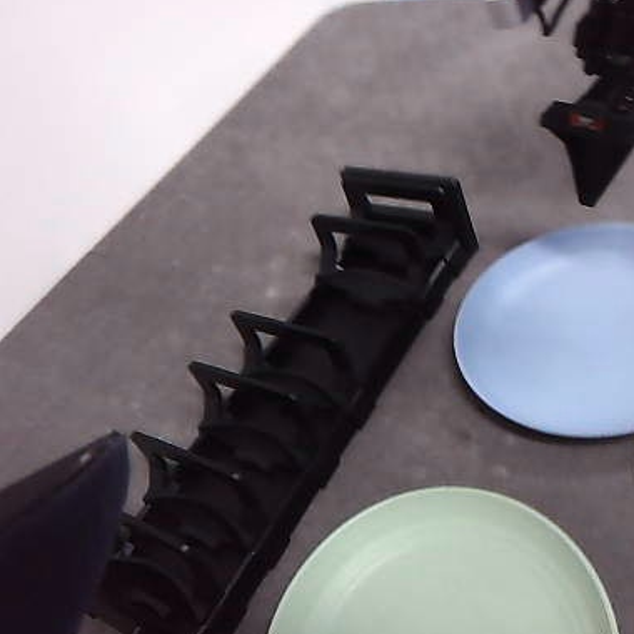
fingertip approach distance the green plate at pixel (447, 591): 25 centimeters
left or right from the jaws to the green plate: right
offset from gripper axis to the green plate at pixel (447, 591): right 4 centimeters, down 25 centimeters
